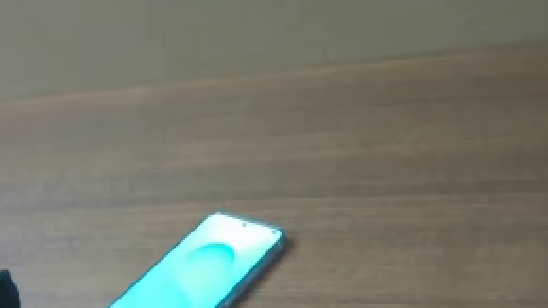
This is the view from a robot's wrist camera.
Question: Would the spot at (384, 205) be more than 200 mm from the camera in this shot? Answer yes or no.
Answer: yes

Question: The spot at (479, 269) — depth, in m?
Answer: about 0.347 m

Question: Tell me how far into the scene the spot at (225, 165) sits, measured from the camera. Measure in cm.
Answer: about 51.5 cm

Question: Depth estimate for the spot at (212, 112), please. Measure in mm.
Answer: about 609 mm

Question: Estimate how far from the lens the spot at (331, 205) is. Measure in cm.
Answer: about 43.3 cm

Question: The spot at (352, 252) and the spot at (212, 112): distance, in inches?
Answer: about 10.6 in

